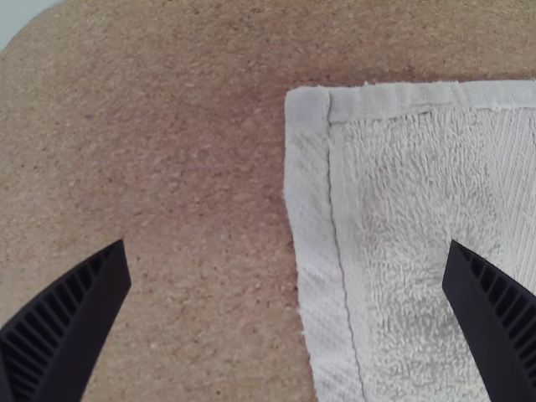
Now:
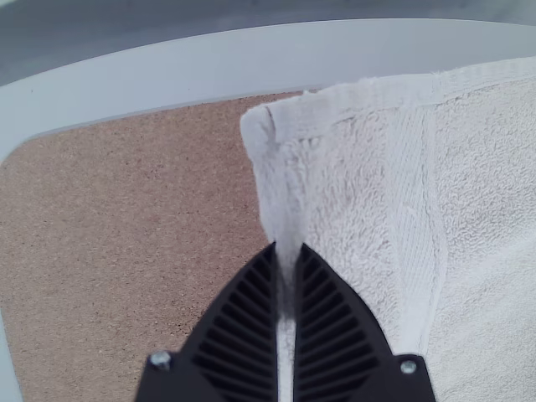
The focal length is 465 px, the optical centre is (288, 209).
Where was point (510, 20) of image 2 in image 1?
out of view
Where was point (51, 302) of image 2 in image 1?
[67, 261]
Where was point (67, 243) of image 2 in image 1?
[92, 154]
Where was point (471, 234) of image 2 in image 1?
out of view
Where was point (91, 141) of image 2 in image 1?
out of view
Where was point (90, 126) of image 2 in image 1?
out of view
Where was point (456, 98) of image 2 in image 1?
out of view
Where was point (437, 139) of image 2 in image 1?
out of view
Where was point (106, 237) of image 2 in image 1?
[161, 135]
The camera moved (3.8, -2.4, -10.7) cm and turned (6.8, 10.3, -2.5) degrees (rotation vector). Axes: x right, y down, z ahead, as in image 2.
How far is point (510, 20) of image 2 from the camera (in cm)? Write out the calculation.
In image 1: out of view, so can't triangulate
Depth by eye ≈ 30.6 cm
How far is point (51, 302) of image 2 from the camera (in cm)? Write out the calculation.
In image 1: (67, 261)
Lens distortion: too large to triangulate
Depth by eye ≈ 22.4 cm
